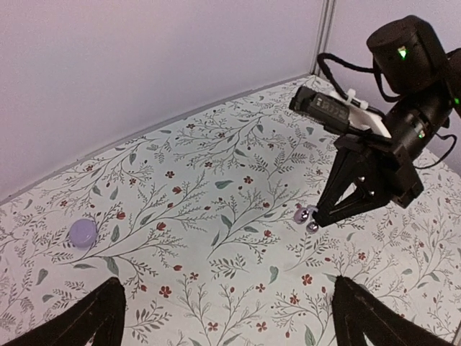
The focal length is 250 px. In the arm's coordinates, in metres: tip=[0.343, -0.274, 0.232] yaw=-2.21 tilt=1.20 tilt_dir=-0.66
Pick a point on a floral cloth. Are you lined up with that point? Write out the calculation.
Floral cloth: pixel (192, 202)
Going straight down, the gripper lands at: (220, 336)
Error right in the image ≈ -0.050 m
Error up in the image ≈ 0.210 m
Image right, in the arm's axes = (cos(yaw), sin(yaw)) = (cos(-2.21), sin(-2.21)) = (-0.597, -0.803)
Image up, in the arm's axes = (-sin(yaw), cos(yaw)) = (0.803, -0.597)
Move = error right × image right + error up × image up = -0.050 × (-0.597, -0.803) + 0.210 × (0.803, -0.597) = (0.198, -0.085) m
Target = tip + move = (0.343, -0.274) + (0.198, -0.085) = (0.541, -0.359) m
Length of the move = √(0.198² + (-0.085)²) = 0.215 m
Lined up (within 0.02 m)? 0.215 ≥ 0.02, so no
